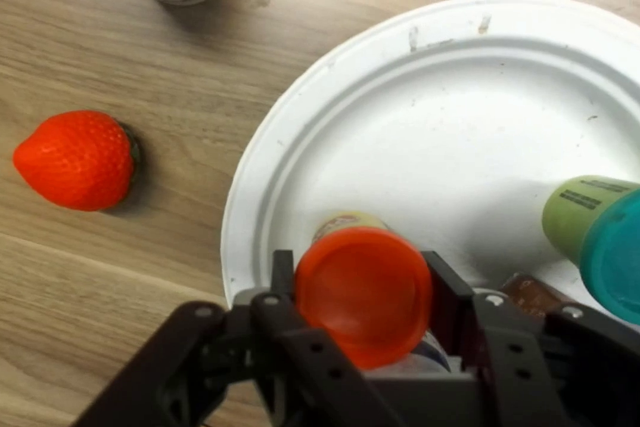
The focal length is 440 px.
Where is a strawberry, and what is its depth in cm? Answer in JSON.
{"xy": [74, 160], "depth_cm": 17.6}
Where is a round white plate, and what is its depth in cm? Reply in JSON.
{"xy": [482, 100], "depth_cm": 18.8}
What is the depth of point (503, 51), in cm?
17.1
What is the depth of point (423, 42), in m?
0.167
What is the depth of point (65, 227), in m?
0.229
